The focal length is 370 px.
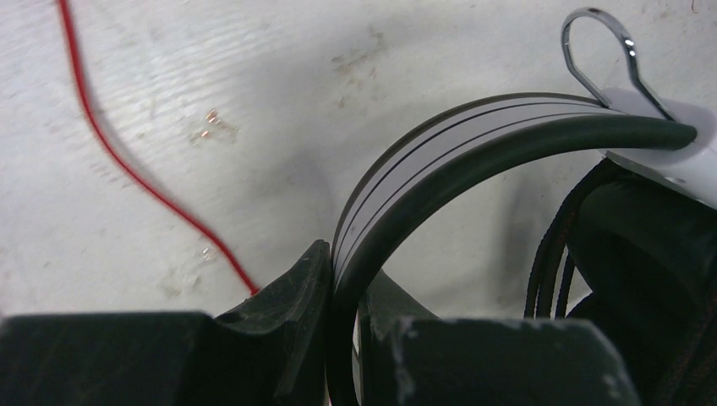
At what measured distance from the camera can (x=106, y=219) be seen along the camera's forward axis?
0.159m

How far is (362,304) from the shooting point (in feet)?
0.278

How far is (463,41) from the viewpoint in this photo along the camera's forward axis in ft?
0.567

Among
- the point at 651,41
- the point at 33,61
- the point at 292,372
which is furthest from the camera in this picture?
the point at 651,41

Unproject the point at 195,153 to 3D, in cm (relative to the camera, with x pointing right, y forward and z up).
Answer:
(-7.0, 16.0, 2.4)

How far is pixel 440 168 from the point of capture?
0.085m

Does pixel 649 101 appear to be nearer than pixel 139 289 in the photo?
Yes

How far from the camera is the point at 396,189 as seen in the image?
9.7 centimetres

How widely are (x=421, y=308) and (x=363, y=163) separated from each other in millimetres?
109

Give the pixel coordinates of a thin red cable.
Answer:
(127, 169)

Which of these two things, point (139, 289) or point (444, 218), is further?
point (444, 218)

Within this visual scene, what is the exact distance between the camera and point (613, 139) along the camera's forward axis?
8.3 cm

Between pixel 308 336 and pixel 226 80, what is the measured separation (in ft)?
0.393

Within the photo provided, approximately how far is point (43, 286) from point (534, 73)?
0.835ft

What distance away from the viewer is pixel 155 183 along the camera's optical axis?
160 millimetres

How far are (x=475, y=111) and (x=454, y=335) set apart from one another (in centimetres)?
8.6

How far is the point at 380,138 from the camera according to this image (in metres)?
0.177

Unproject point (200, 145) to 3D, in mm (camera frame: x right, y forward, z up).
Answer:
(-68, 159, 27)
